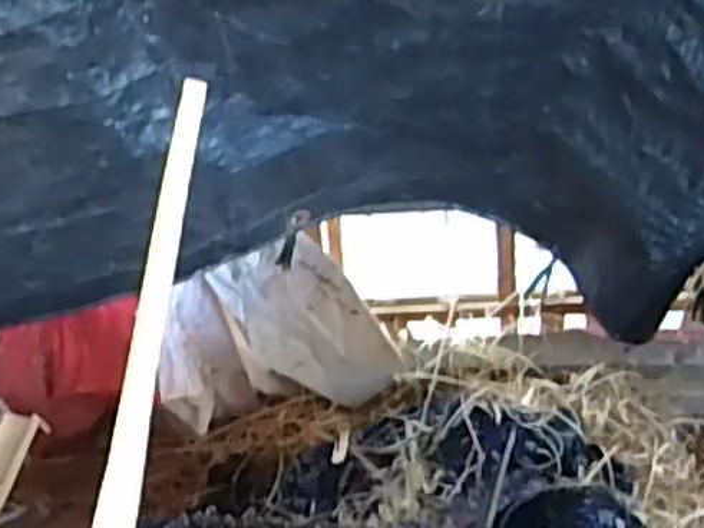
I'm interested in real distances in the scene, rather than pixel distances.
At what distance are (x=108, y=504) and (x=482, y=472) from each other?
78.6 cm

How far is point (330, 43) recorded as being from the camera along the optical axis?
0.77m

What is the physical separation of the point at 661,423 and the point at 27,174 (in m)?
0.92

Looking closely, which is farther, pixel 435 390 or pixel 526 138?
pixel 435 390

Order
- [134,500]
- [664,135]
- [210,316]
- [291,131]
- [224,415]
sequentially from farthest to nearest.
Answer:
[224,415] → [210,316] → [291,131] → [664,135] → [134,500]

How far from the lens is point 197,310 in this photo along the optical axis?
3.696 feet

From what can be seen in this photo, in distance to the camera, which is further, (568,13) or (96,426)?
(96,426)

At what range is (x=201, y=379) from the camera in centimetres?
118.7

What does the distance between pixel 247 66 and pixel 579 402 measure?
709 mm

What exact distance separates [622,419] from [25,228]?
825 mm

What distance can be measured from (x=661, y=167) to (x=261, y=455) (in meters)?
0.69

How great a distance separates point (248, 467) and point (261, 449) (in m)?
0.03

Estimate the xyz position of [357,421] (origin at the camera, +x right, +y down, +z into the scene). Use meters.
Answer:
(0.008, 0.221, 1.269)

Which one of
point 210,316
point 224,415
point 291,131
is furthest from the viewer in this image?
point 224,415

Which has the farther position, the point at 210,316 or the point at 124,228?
the point at 210,316

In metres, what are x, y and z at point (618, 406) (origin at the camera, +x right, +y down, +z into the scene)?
(0.371, 0.198, 1.246)

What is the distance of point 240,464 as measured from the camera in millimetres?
1205

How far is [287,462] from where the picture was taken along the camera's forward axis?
119.7 cm

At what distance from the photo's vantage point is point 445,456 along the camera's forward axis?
1.14m

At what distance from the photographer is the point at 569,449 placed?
1148mm

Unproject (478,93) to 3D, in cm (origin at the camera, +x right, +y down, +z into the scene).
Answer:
(11.8, -15.9, 84.0)

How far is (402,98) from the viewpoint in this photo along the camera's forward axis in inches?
33.31

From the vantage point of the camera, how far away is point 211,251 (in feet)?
3.09
